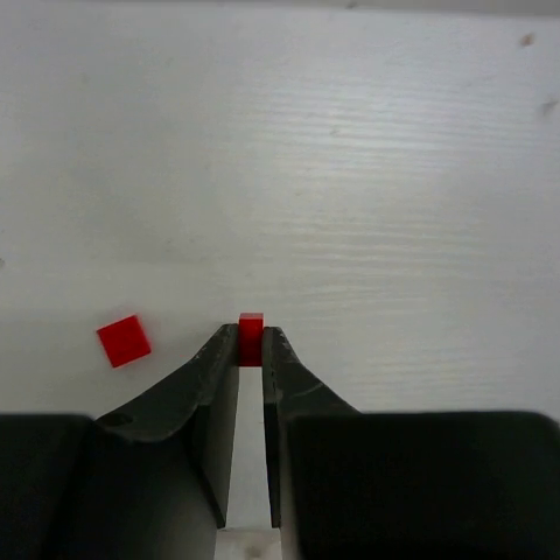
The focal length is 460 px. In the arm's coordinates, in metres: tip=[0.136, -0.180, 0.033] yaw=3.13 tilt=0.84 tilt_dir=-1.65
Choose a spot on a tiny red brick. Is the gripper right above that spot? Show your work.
Tiny red brick: at (251, 322)
Going straight down, the gripper lands at: (257, 335)
Gap right in the image: about -0.002 m
Gap up in the image: about 0.004 m
Image right, in the arm's axes = (cos(yaw), sin(yaw)) = (cos(3.13), sin(3.13)) = (-1.000, 0.012)
Image up, in the arm's axes = (-sin(yaw), cos(yaw)) = (-0.012, -1.000)
Move = gap right * image right + gap up * image up = -0.002 * (-1.000, 0.012) + 0.004 * (-0.012, -1.000) = (0.002, -0.004) m
New position = tip + move = (0.136, -0.180) + (0.002, -0.004) = (0.138, -0.184) m
Length of the move = sqrt(0.002^2 + (-0.004)^2) = 0.004 m
Lined up (within 0.02 m)? 0.004 < 0.02, so yes
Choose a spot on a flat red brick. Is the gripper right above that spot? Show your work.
Flat red brick: at (125, 342)
Going straight down, the gripper lands at: (257, 335)
Gap right in the image: about -0.050 m
Gap up in the image: about -0.006 m
Image right, in the arm's axes = (cos(yaw), sin(yaw)) = (cos(3.13), sin(3.13)) = (-1.000, 0.012)
Image up, in the arm's axes = (-sin(yaw), cos(yaw)) = (-0.012, -1.000)
Move = gap right * image right + gap up * image up = -0.050 * (-1.000, 0.012) + (-0.006) * (-0.012, -1.000) = (0.050, 0.005) m
New position = tip + move = (0.136, -0.180) + (0.050, 0.005) = (0.186, -0.175) m
Length of the move = sqrt(0.050^2 + 0.005^2) = 0.050 m
Lined up (within 0.02 m)? 0.050 >= 0.02, so no
